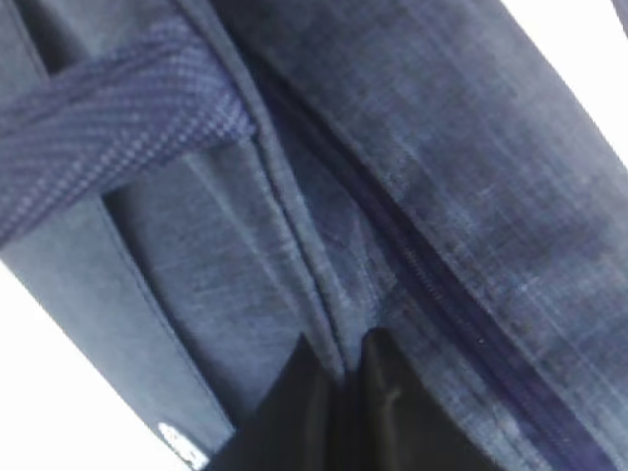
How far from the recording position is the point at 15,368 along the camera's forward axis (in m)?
0.254

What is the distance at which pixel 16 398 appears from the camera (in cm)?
25.5

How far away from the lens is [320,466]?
0.076 meters

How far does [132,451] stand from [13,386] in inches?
2.21

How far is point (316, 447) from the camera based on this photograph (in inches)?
3.11

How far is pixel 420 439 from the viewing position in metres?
0.080

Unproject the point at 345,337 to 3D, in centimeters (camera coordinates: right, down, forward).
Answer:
(0.5, 1.6, 10.0)

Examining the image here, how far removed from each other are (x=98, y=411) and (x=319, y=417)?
20.8 centimetres

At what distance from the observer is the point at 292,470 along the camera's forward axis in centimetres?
7.3

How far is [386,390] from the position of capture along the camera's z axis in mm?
91

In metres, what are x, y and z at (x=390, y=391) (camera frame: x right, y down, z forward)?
(0.011, 0.023, 0.091)

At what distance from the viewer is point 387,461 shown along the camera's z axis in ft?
0.248

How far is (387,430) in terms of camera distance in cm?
8.2

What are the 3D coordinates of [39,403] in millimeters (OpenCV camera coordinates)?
(-111, 68, 258)
